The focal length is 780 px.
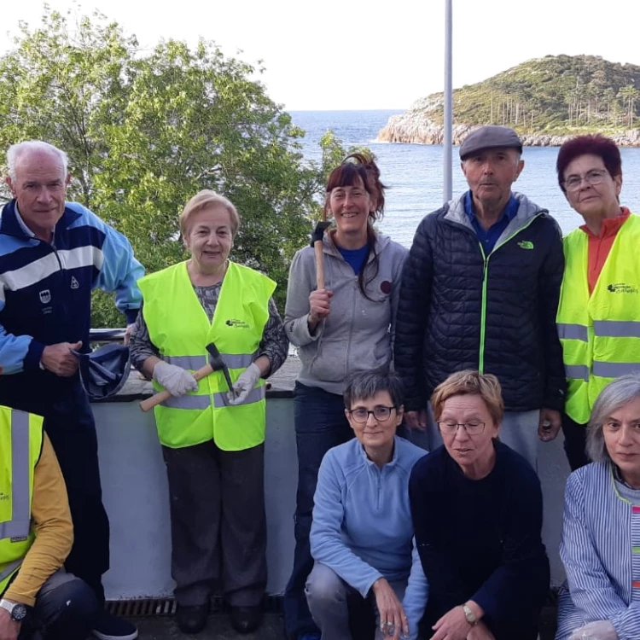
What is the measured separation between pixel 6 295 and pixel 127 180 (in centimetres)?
1680

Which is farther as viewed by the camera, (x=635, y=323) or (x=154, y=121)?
(x=154, y=121)

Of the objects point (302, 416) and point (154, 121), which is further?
point (154, 121)

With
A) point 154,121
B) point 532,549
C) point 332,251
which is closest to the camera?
point 532,549

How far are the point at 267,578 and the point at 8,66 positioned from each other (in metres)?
21.0

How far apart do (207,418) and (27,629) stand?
2.86 ft

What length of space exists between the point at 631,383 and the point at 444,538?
74 cm

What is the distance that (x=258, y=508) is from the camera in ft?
9.64

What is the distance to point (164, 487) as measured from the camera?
3.22 metres

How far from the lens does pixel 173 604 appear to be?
3205 millimetres

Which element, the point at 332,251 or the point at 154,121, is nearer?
the point at 332,251

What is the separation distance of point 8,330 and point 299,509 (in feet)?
4.00

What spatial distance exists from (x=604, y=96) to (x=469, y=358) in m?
56.3

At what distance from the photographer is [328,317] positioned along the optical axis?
2.82m

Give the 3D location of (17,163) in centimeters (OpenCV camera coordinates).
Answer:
(-102, -53, 264)

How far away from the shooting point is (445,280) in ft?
8.67

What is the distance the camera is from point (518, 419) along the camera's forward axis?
2.66m

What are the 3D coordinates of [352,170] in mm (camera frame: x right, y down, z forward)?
(116, -528, 2758)

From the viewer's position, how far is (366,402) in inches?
101

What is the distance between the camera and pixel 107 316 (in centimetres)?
1642

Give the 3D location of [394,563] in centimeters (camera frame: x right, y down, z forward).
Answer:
(25, 82, 262)

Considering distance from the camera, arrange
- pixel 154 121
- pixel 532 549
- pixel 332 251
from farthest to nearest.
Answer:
pixel 154 121
pixel 332 251
pixel 532 549

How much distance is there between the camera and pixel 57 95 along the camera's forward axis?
21234 mm
